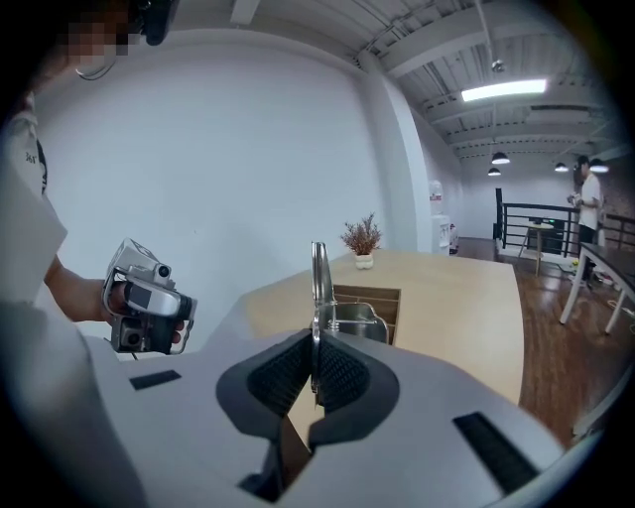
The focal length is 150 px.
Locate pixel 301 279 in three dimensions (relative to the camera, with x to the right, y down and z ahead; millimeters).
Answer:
(-84, 136, 831)

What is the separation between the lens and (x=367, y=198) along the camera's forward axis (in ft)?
3.908

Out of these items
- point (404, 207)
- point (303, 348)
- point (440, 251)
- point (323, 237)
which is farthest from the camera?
point (440, 251)

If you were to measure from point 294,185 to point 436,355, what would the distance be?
0.966 metres

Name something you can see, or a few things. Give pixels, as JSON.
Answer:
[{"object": "clipboard", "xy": [317, 289]}]

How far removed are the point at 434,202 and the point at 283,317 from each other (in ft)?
6.923

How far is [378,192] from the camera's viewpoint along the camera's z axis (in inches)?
49.50

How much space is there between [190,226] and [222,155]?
0.398 meters

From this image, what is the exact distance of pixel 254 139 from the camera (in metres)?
0.678

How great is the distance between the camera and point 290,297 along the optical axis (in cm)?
65.7

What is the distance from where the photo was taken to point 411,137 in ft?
3.656

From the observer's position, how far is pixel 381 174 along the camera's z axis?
1.261m

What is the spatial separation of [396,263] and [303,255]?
55.1 centimetres

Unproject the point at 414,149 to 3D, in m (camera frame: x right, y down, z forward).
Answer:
(0.972, -1.049, 1.146)

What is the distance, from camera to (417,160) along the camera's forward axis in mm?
1179

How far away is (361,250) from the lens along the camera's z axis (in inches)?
29.81

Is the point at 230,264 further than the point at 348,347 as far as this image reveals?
Yes

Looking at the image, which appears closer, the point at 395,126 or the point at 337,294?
the point at 337,294
